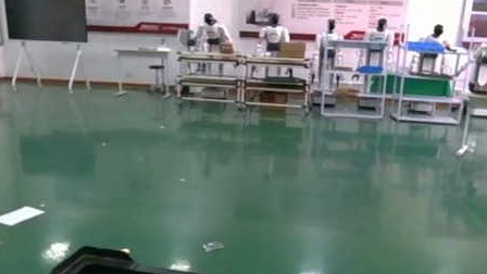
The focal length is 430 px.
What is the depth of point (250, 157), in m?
4.38
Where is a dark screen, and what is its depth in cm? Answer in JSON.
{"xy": [45, 15], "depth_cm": 765.3}
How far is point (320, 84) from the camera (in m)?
7.10
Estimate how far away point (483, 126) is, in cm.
663.8
